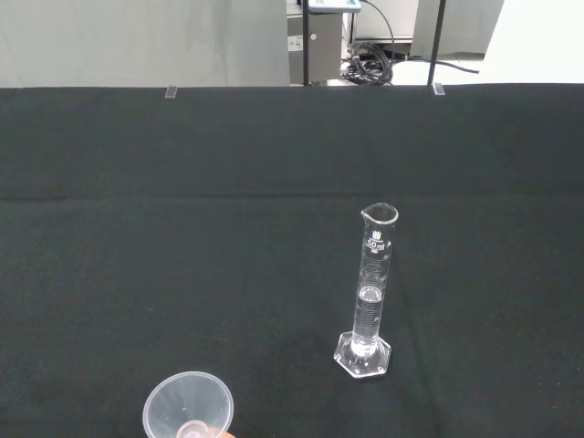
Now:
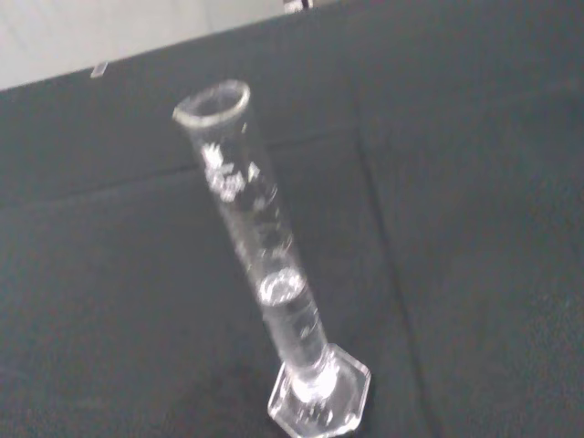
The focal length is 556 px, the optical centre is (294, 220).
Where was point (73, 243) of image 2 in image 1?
[184, 233]
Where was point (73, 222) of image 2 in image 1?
[180, 218]
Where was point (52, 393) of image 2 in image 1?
[193, 330]
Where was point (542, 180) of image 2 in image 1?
[491, 254]
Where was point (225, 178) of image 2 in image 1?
[377, 244]
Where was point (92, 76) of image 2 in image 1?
[166, 96]
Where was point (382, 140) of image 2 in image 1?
[396, 204]
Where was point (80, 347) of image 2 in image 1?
[206, 305]
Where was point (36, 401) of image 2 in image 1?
[182, 333]
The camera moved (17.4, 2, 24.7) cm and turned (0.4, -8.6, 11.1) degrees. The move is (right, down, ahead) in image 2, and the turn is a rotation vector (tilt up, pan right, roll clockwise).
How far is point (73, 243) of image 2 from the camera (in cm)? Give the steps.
Match in image 1: (184, 233)
Lens distortion: small
With the camera's turn undone = (184, 233) rotated by (-0.4, 8.6, -11.1) degrees = (273, 249)
Disparity in x = 273 - 73 = 200 px
Pixels from centre = 273 - 294 = -21 px
Depth = (focal length * move right - pixels from centre * move ahead) / disparity = (556 * 17.4 - (-21) * 24.7) / 200 = (9674.4 - (-518.7)) / 200 = 10193.1 / 200 = 51.0 cm
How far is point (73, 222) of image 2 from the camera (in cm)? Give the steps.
Match in image 1: (180, 218)
Lens distortion: small
With the camera's turn undone = (180, 218) rotated by (-0.4, 8.6, -11.1) degrees = (267, 235)
Disparity in x = 267 - 73 = 194 px
Pixels from centre = 267 - 294 = -27 px
Depth = (focal length * move right - pixels from centre * move ahead) / disparity = (556 * 17.4 - (-27) * 24.7) / 194 = (9674.4 - (-666.9)) / 194 = 10341.3 / 194 = 53.3 cm
